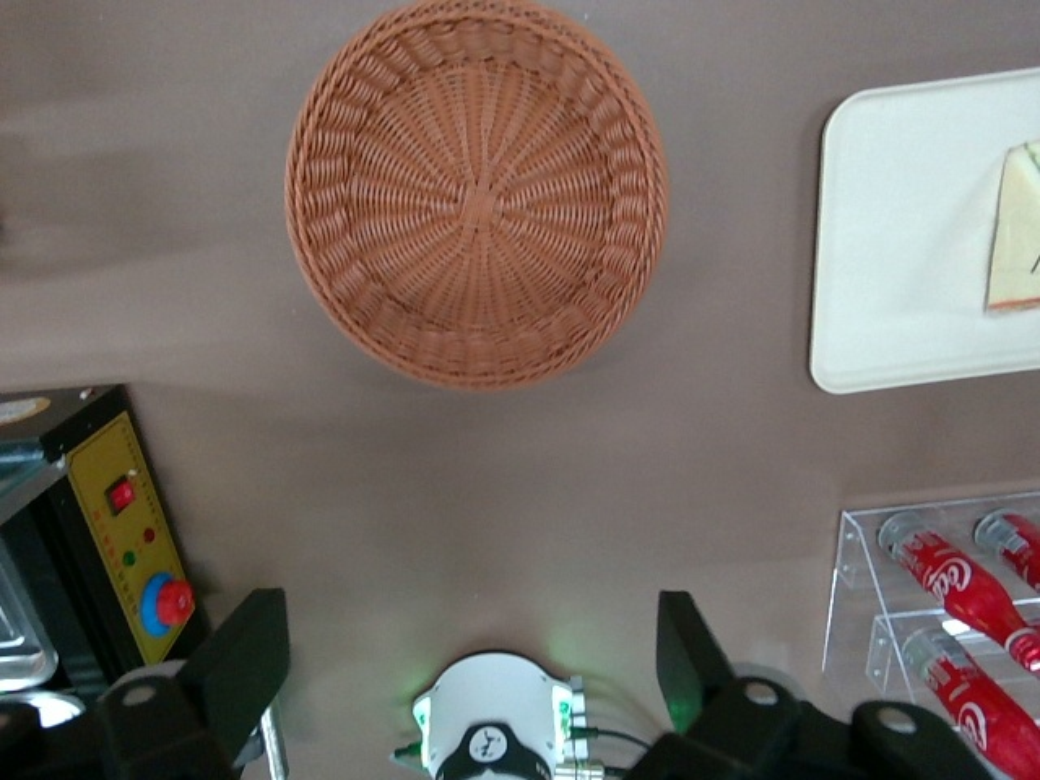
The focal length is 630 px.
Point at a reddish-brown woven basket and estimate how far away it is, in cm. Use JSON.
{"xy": [476, 192], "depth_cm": 51.5}
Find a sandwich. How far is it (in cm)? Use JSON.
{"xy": [1014, 229], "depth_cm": 55.7}
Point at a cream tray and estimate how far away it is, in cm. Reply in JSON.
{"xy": [910, 246], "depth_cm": 56.1}
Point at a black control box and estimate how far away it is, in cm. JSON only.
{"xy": [122, 537], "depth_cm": 55.2}
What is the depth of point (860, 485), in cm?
65.8
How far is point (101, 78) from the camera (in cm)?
48.6
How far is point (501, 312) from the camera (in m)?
0.56
